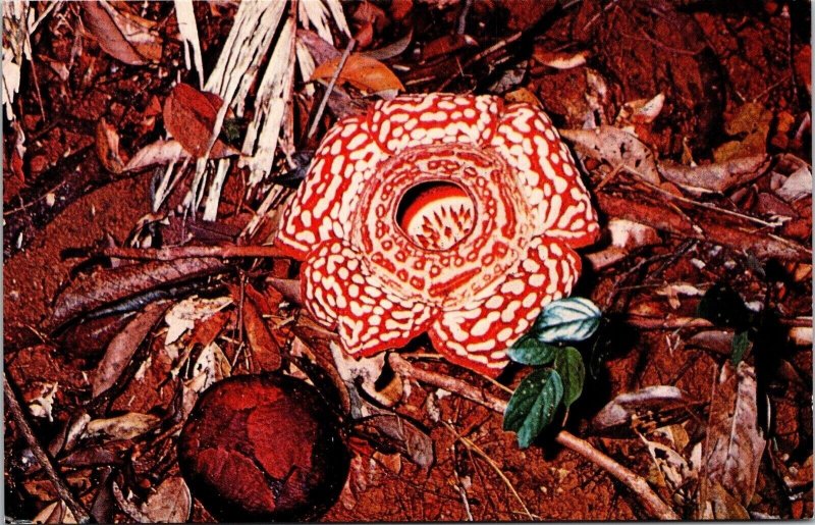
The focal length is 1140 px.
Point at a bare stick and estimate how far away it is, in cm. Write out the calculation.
Position in the image: (191, 252)
Edges: (101, 254), (282, 252)
Apparent size = √((282 − 101)² + (254 − 252)²) = 181 px
Physical size ≈ 22.2 cm
Depth = focal length × physical size / apparent size = 1140 × 22.2 / 181 = 139.8 cm
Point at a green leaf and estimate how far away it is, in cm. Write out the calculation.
Position in the image: (533, 405)
Edges: (518, 444), (552, 370)
Apparent size = √((552 − 518)² + (444 − 370)²) = 81 px
Physical size ≈ 9.2 cm
Depth = focal length × physical size / apparent size = 1140 × 9.2 / 81 = 129.5 cm
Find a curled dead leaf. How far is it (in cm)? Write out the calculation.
Position in the image: (732, 440)
Edges: (724, 516), (743, 361)
Apparent size = √((743 − 724)² + (516 − 361)²) = 156 px
Physical size ≈ 18.7 cm
Depth = focal length × physical size / apparent size = 1140 × 18.7 / 156 = 136.7 cm
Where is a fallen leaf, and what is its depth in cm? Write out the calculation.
Position in the image: (123, 284)
Edges: (54, 307), (219, 260)
Apparent size = √((219 − 54)² + (307 − 260)²) = 172 px
Physical size ≈ 21.1 cm
Depth = focal length × physical size / apparent size = 1140 × 21.1 / 172 = 139.8 cm
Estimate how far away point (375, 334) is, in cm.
129.9
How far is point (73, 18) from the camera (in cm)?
144.9
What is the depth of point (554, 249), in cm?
128.1
